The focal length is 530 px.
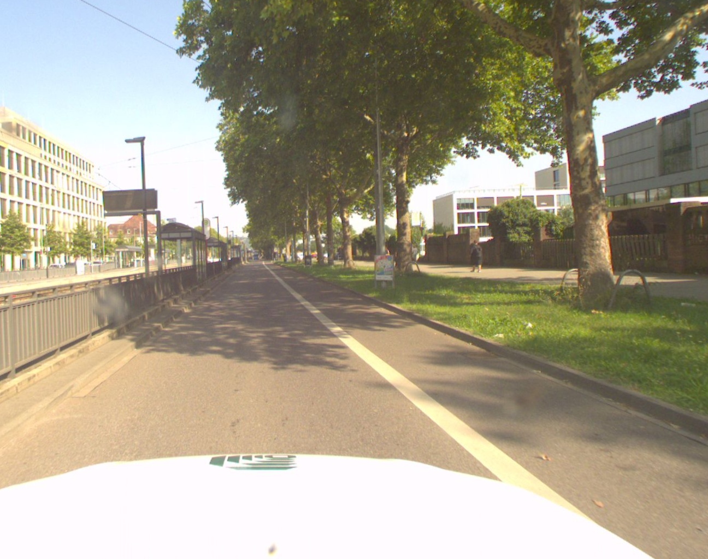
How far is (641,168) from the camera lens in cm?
7611

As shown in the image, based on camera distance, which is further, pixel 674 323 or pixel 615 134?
pixel 615 134

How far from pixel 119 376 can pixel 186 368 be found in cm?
94

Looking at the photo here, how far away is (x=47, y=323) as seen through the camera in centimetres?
635

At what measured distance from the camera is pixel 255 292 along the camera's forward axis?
21.1m

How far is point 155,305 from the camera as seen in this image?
44.7 ft

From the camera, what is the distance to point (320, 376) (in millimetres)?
6522

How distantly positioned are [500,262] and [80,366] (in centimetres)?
3182

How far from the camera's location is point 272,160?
34825 millimetres

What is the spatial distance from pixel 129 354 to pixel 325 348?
3.11 m

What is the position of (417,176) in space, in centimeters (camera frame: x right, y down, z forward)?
(458, -817, 4377)

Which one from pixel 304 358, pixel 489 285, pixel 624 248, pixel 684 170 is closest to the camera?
pixel 304 358

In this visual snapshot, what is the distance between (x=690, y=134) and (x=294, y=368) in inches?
2938

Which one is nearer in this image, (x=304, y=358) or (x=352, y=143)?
(x=304, y=358)

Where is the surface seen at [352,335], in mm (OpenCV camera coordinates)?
(-135, 979, 9722)

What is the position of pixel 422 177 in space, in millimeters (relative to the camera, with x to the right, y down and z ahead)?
(4923, -8021, 43643)

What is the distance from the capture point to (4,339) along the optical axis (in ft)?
17.1

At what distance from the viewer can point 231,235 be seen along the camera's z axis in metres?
65.9

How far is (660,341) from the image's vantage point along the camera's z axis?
792 cm

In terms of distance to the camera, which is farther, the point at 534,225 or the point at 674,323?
the point at 534,225

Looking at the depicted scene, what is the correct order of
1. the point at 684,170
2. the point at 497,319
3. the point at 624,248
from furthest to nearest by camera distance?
the point at 684,170 → the point at 624,248 → the point at 497,319

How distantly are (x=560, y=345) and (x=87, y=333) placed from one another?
6981mm

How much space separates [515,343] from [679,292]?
838cm
